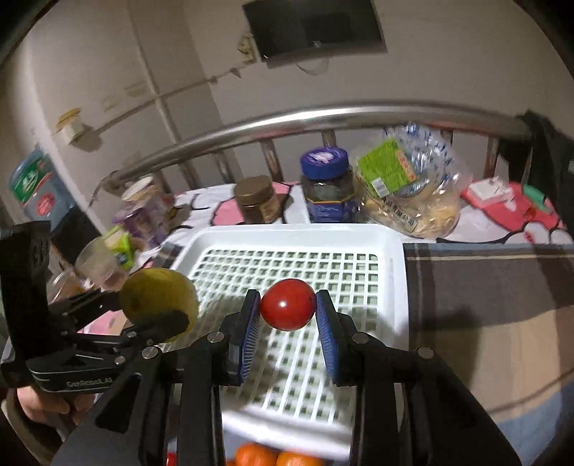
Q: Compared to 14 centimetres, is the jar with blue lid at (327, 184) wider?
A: no
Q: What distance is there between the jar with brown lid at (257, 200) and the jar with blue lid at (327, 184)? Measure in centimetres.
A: 13.5 centimetres
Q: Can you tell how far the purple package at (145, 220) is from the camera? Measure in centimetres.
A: 38.7 centimetres
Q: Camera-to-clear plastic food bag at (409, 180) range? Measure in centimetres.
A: 24.3 centimetres
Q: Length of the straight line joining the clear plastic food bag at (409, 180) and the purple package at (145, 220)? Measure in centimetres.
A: 46.9 centimetres
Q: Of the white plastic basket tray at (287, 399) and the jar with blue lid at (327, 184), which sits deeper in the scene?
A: the jar with blue lid
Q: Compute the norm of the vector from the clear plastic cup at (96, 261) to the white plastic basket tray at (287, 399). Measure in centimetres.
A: 40.7 centimetres
